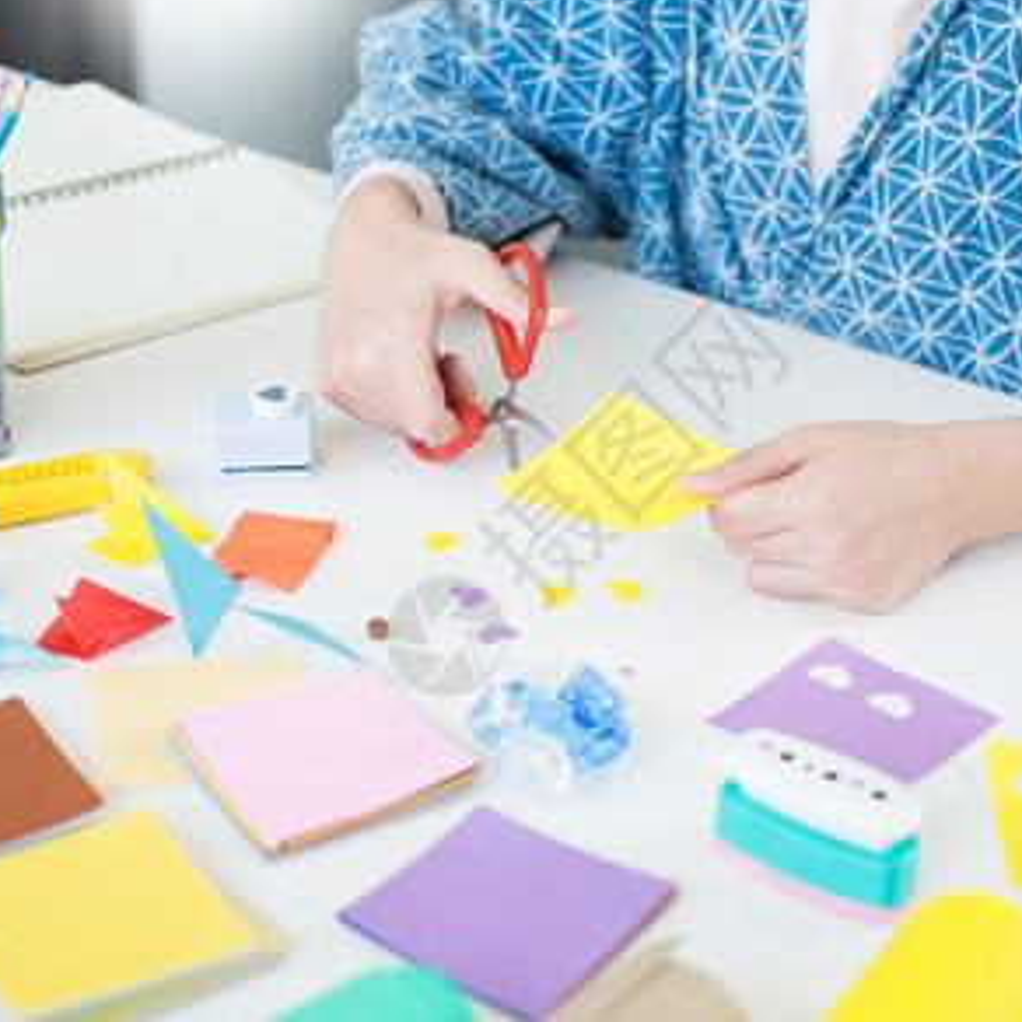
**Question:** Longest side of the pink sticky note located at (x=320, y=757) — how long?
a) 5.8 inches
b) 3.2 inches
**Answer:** b

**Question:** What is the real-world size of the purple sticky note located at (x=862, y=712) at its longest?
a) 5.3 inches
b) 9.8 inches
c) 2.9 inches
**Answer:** c

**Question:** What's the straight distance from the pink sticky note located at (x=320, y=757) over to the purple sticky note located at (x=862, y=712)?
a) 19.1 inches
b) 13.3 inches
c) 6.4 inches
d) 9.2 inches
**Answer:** c

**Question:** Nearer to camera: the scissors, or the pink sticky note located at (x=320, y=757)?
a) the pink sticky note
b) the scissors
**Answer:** a

